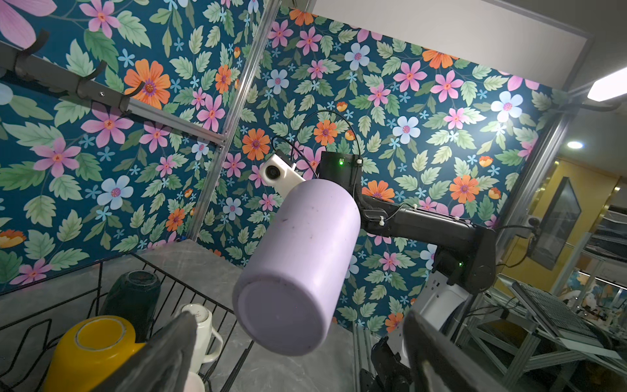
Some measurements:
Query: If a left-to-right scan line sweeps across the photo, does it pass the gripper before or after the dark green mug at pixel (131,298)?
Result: After.
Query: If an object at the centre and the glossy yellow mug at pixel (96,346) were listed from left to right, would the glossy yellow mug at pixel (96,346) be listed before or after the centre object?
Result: Before.
